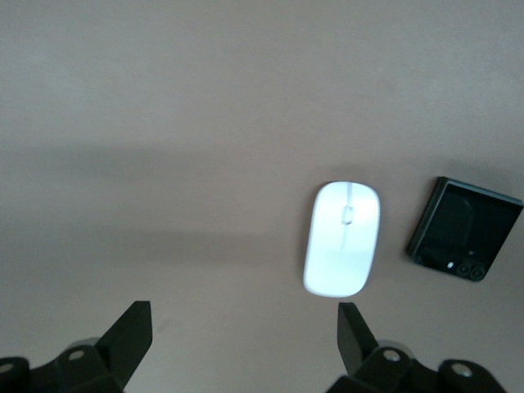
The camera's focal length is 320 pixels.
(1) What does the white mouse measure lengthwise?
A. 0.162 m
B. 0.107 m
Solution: B.
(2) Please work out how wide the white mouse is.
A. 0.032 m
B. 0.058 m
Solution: B.
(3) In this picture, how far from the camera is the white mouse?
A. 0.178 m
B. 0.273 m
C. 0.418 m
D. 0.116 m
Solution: B.
